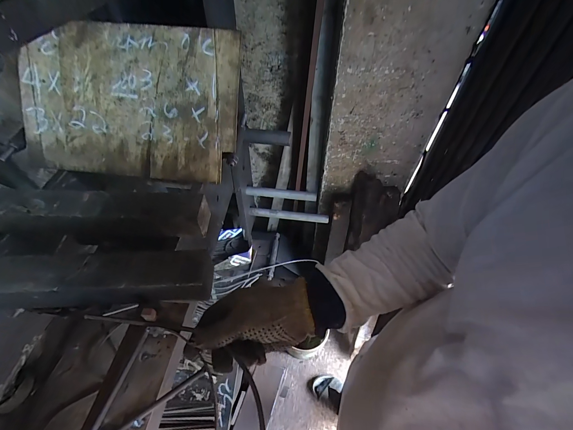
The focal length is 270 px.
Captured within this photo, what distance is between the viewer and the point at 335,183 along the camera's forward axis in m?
0.989

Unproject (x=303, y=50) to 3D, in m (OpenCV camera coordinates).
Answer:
(0.051, -0.503, 0.833)

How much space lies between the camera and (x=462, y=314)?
0.680 ft

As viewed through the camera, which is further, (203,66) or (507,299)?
(203,66)

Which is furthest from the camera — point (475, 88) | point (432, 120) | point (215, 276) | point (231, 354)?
point (215, 276)

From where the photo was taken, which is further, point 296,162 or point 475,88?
point 296,162

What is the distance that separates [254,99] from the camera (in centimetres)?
92.9

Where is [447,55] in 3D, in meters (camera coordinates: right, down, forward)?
(0.390, -0.387, 0.657)

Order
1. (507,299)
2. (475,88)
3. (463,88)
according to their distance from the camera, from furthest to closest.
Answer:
(463,88) > (475,88) > (507,299)

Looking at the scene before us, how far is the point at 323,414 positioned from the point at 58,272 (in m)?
1.094

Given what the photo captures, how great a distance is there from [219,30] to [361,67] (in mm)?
388

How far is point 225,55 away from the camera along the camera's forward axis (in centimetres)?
45.0

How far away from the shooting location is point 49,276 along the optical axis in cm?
31.7

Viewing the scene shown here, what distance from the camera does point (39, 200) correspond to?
39.7cm

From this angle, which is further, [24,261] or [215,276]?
[215,276]

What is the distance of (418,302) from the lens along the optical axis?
13.76 inches

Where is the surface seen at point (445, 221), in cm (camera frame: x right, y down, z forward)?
(17.6, 0.8, 30.0)

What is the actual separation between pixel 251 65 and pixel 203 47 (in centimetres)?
43.4

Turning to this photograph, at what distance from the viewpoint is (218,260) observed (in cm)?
99.2

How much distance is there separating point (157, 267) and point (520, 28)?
0.732 m

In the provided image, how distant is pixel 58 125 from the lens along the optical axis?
19.17 inches

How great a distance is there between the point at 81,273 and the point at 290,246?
1027 mm

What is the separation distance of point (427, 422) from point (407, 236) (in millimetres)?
193
